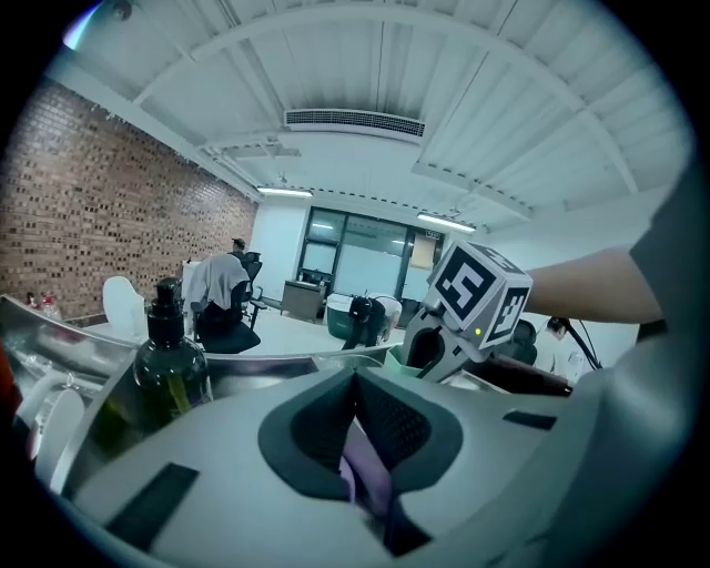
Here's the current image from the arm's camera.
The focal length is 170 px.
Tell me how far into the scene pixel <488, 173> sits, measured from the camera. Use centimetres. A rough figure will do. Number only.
214
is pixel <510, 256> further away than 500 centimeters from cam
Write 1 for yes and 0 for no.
0
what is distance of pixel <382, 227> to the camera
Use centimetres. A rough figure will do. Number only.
500
